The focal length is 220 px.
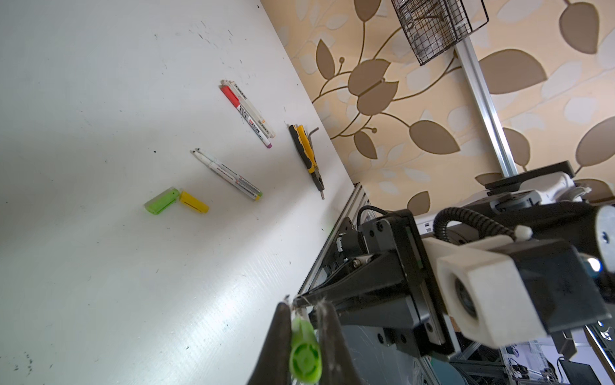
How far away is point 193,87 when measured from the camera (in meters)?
0.376

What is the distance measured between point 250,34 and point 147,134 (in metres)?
0.410

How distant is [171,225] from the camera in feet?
0.934

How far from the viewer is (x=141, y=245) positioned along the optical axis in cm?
25.3

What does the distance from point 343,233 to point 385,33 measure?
538 millimetres

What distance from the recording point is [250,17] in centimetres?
58.7

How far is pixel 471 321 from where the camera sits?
10.1 cm

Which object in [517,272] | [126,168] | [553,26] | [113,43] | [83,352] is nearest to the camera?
[517,272]

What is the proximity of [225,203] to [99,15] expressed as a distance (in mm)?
290

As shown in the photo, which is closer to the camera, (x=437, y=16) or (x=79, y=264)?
(x=79, y=264)

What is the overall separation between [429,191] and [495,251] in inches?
27.93

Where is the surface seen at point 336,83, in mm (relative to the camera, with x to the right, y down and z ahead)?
(98, -338, 726)

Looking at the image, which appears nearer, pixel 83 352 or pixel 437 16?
pixel 83 352

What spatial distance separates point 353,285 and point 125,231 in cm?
25.6

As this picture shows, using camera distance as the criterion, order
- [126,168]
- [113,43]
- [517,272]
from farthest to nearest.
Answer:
1. [113,43]
2. [126,168]
3. [517,272]

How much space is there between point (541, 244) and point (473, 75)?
635 mm

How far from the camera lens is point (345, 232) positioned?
0.614m

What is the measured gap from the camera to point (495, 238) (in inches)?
4.85

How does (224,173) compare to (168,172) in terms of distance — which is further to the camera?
(224,173)

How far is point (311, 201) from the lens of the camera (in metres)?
0.544

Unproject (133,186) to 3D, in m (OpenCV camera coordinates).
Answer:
(-0.212, -0.007, 0.265)

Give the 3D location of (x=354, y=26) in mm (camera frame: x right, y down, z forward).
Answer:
(139, -457, 643)

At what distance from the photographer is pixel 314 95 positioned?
2.535 feet
